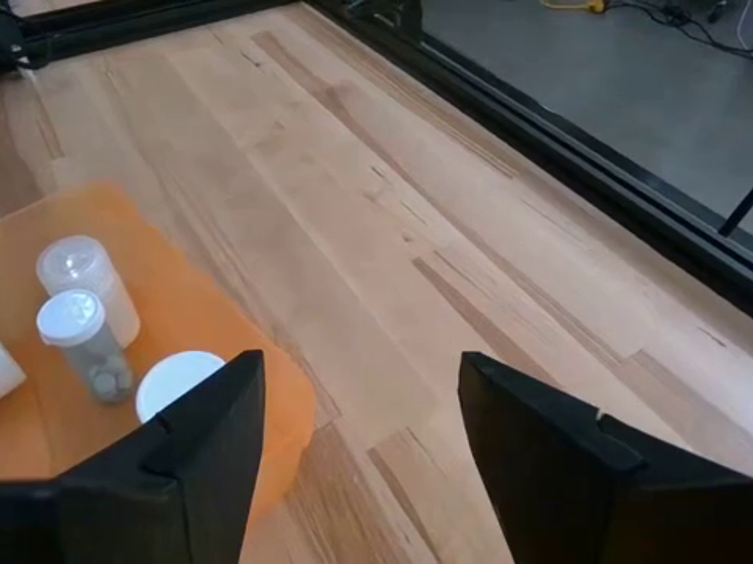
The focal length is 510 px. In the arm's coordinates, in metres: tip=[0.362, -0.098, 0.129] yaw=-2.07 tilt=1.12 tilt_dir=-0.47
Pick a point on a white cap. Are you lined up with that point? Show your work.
White cap: at (72, 314)
Going straight down, the gripper lands at: (369, 558)
Error right in the picture ≈ -0.121 m
Error up in the picture ≈ 0.078 m
Picture right, in the arm's axes = (cos(yaw), sin(yaw)) = (cos(-2.07), sin(-2.07)) = (-0.479, -0.878)
Picture up, in the arm's axes = (-sin(yaw), cos(yaw)) = (0.878, -0.479)
Move = error right × picture right + error up × picture up = -0.121 × (-0.479, -0.878) + 0.078 × (0.878, -0.479) = (0.126, 0.069) m
Goal = tip + move = (0.362, -0.098) + (0.126, 0.069) = (0.488, -0.029) m
Distance to move = √(0.126² + 0.069²) = 0.144 m
Lined up (within 0.02 m)? 0.144 ≥ 0.02, so no
